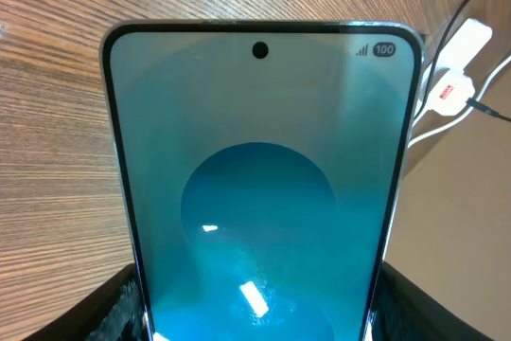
Input: The gripper needs to line up with the phone at pixel (261, 108); what side-to-side move does that take? A rough figure will do. Tell me briefly.
Output: 2 mm right.
Input: Do the fingers need to come up or go down in the wrist cam's view to aim at the phone at pixel (261, 108)? Tell me briefly.
Output: Nudge it up.
